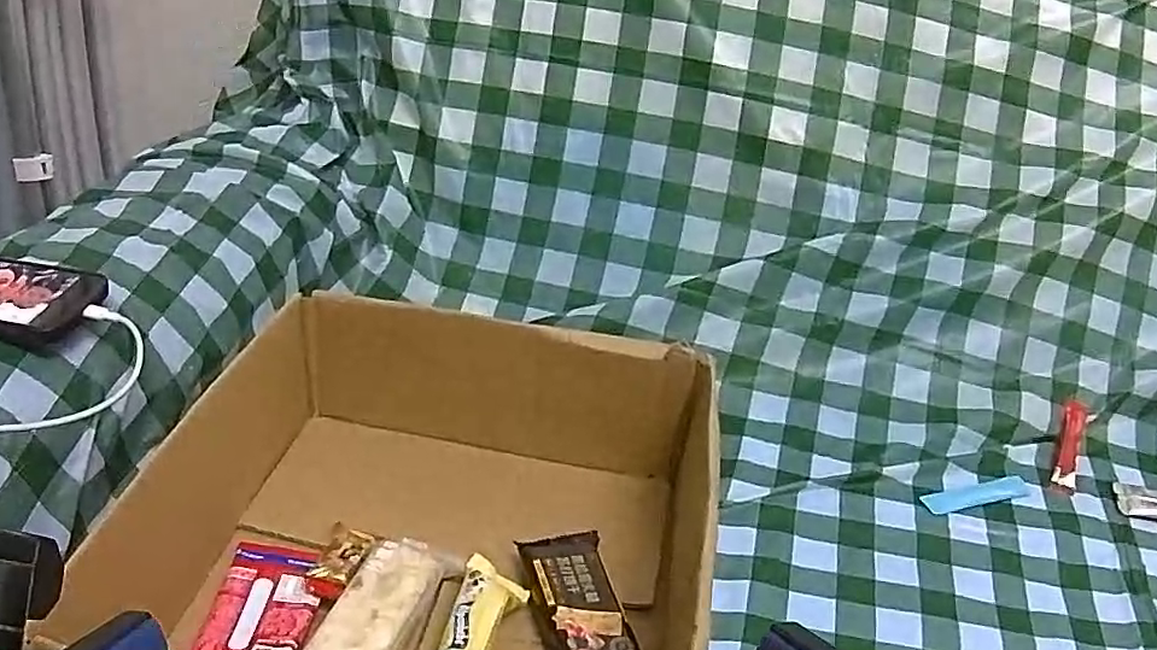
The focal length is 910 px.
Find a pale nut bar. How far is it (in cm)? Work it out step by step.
Pixel: (372, 619)
Edges: (338, 599), (417, 642)
Span in pixels = √((417 - 338)² + (642 - 599)²) = 90 px
Real span ≈ 4.6 cm
Depth = focal length × real span / span in pixels = 910 × 4.6 / 90 = 46.5 cm
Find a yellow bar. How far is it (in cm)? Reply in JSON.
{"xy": [468, 649], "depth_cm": 43.6}
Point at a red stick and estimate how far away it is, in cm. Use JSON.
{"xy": [1069, 446], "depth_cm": 62.8}
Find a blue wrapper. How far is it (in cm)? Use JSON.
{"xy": [969, 495], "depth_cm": 60.9}
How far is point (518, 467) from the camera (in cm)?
60.5
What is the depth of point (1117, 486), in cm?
60.5
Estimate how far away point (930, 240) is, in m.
0.681
